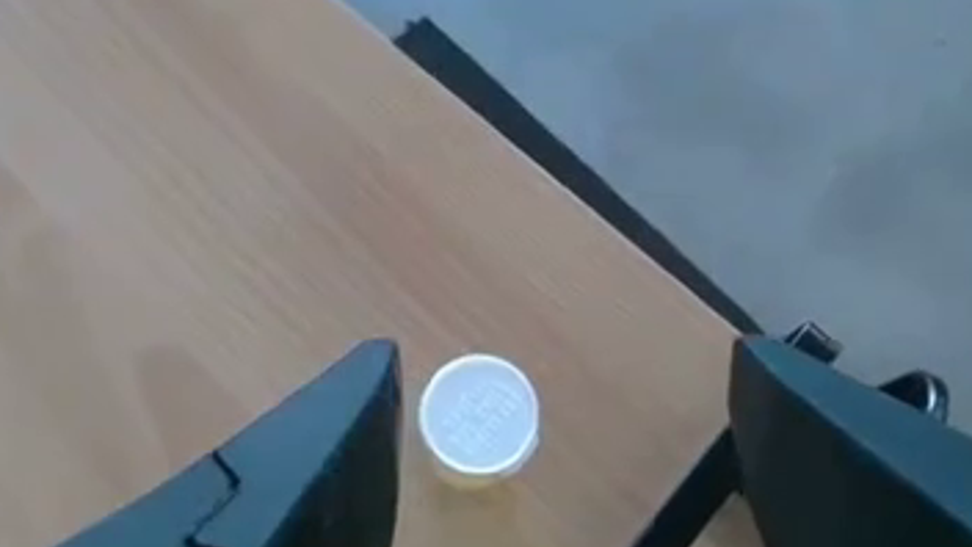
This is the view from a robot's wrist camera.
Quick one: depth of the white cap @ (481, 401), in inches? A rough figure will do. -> 8 inches
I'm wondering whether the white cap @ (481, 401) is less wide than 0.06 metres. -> Yes
